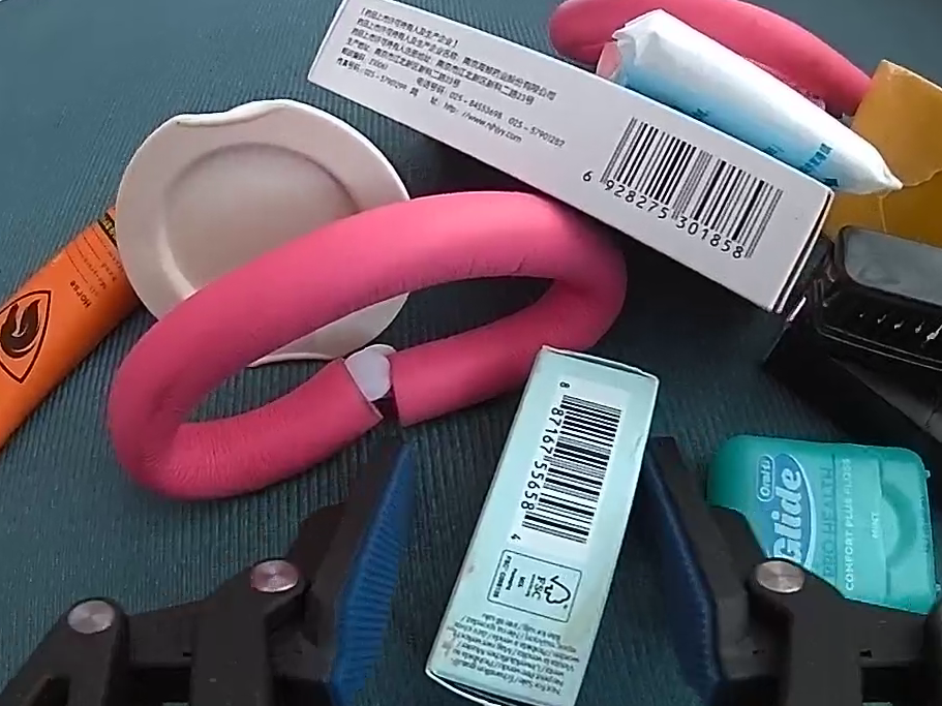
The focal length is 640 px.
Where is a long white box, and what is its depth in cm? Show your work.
Position in the image: (582, 130)
Endpoints: (544, 192), (601, 77)
Span in pixels = √((601 - 544)² + (192 - 77)²) = 128 px
True span ≈ 2.4 cm
Distance = focal length × true span / span in pixels = 640 × 2.4 / 128 = 12.0 cm
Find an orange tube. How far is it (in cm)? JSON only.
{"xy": [24, 337], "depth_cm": 12.2}
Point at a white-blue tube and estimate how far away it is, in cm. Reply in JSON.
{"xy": [737, 89], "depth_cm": 10.7}
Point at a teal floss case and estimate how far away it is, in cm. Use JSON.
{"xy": [830, 518], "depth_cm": 10.6}
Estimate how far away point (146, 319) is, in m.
0.14
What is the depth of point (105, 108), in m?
0.20
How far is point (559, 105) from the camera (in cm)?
11.2
